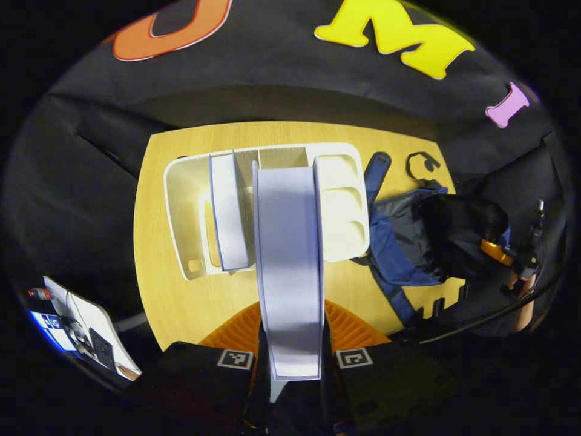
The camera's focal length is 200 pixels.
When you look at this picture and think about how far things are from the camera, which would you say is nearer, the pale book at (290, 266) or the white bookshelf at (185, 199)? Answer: The pale book
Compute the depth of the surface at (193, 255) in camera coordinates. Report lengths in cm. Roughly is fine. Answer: About 33 cm
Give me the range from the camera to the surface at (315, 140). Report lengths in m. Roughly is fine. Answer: About 0.51 m
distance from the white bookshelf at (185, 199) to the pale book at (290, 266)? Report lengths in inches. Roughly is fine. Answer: About 12 in
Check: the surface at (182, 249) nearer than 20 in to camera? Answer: Yes
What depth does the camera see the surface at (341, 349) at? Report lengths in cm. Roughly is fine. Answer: About 7 cm
